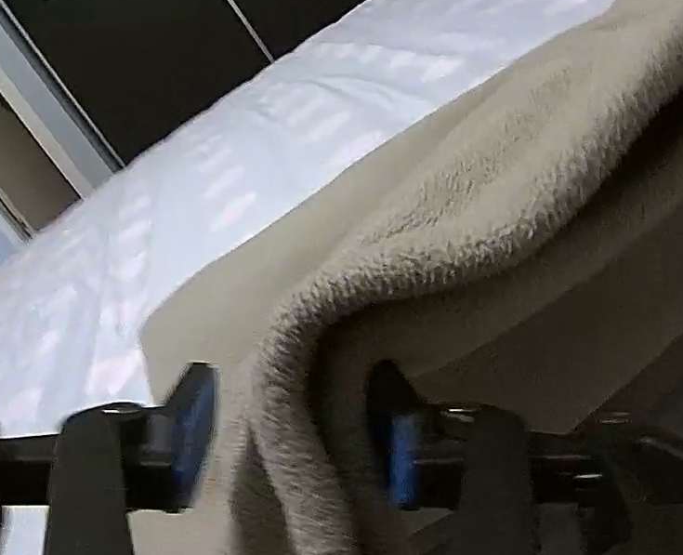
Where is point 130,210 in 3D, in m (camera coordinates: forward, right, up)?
(1.192, -0.377, 0.117)

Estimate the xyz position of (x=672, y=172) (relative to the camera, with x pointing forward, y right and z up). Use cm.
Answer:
(13.0, 6.9, 2.0)

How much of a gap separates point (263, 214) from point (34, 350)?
0.38 m

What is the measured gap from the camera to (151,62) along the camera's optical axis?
2365mm

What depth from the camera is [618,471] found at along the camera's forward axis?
8.3cm

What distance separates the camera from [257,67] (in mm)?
2443

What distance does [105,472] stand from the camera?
0.08 metres

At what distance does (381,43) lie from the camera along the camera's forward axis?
113.1 centimetres

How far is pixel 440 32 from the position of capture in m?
0.99

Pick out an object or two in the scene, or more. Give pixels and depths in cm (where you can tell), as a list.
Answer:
- white bed sheet [290, 112]
- beige fleece garment [614, 112]: 11.7 cm

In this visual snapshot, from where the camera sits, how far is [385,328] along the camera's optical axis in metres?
0.13

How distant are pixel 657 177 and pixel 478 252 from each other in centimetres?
4.6

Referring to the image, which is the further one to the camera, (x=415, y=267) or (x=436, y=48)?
(x=436, y=48)

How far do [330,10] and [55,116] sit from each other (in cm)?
108.8

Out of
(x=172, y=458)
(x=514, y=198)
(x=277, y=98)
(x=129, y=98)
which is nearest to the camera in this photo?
(x=172, y=458)

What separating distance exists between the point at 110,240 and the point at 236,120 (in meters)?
0.34

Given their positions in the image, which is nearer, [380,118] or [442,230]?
[442,230]

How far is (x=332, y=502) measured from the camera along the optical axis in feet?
0.38
